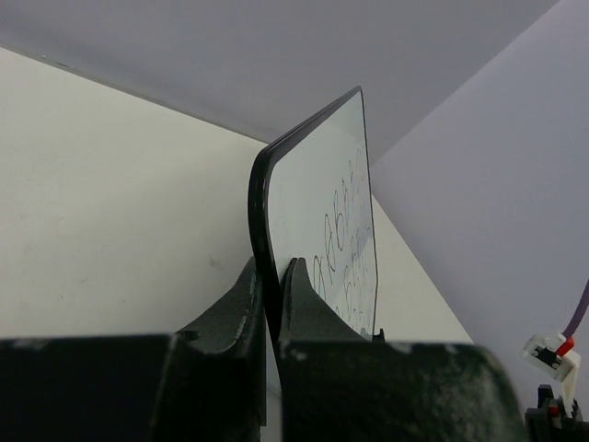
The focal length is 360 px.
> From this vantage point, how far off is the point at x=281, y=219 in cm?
~13.4 cm
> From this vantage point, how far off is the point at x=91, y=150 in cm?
~36.0 cm
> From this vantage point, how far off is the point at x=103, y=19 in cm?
~42.9 cm
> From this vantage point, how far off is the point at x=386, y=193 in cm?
~97.7 cm
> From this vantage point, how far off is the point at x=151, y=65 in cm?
~50.2 cm
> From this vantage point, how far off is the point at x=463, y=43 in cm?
~75.5 cm
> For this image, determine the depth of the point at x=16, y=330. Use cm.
~21.9 cm
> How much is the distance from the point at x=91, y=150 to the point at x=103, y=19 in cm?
~18.7 cm
